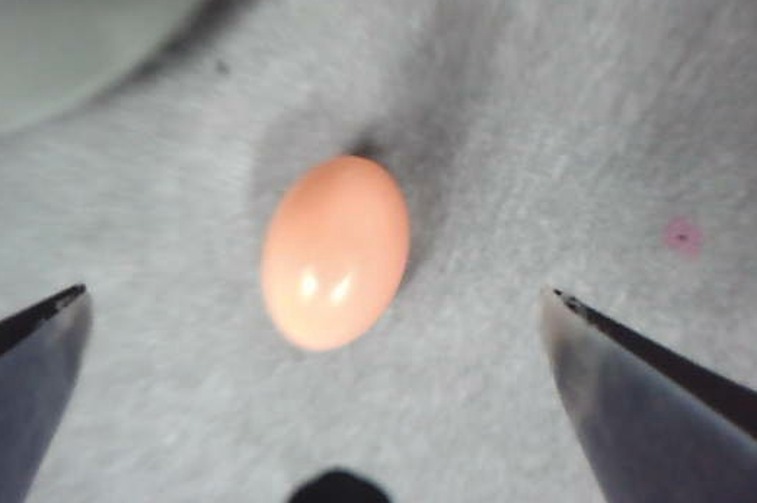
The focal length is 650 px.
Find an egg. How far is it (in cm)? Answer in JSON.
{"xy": [337, 243], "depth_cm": 18.7}
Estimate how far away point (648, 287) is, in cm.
20.3
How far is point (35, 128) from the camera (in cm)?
24.5
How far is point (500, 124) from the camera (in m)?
0.212
